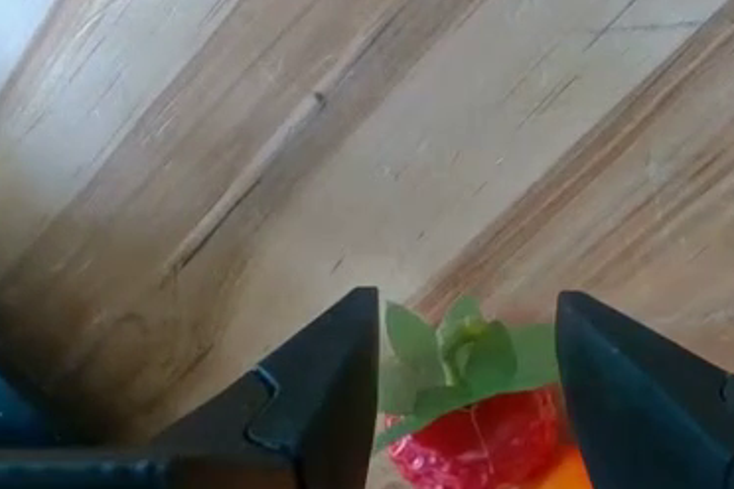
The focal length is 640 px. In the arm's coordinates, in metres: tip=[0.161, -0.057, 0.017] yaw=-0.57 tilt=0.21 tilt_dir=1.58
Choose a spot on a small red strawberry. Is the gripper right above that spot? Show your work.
Small red strawberry: at (458, 422)
Spot straight below the gripper: (467, 287)
Gap right in the image ≈ 0.000 m
Gap up in the image ≈ -0.018 m
Image right, in the arm's axes = (cos(yaw), sin(yaw)) = (cos(-0.57), sin(-0.57)) = (0.842, -0.540)
Image up, in the arm's axes = (-sin(yaw), cos(yaw)) = (0.540, 0.842)
Move = gap right × image right + gap up × image up = 0.000 × (0.842, -0.540) + (-0.018) × (0.540, 0.842) = (-0.010, -0.015) m
Target = tip + move = (0.161, -0.057) + (-0.010, -0.015) = (0.151, -0.072) m
Distance to move = √((-0.010)² + (-0.015)²) = 0.018 m
Lined up (within 0.02 m)? 0.018 < 0.02, so yes
